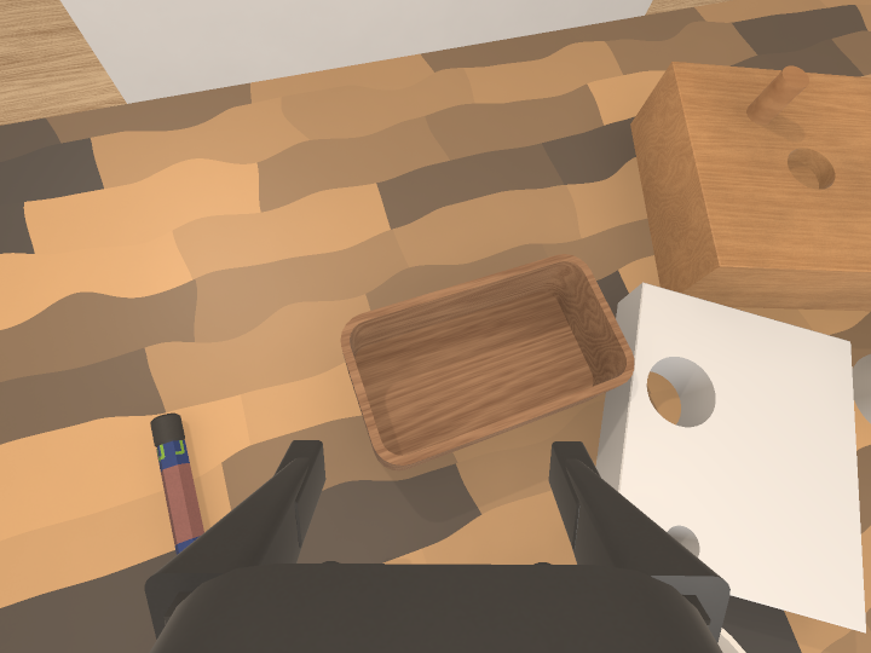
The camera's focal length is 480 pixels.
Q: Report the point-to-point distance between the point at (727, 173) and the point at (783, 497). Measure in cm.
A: 14.0
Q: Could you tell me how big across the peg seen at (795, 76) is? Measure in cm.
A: 1.2
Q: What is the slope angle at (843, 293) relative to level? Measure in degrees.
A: 90
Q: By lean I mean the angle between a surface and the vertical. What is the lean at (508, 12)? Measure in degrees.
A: 0
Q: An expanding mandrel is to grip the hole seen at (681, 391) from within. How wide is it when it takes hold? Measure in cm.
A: 3.0
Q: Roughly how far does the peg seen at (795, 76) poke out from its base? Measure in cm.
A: 2.2
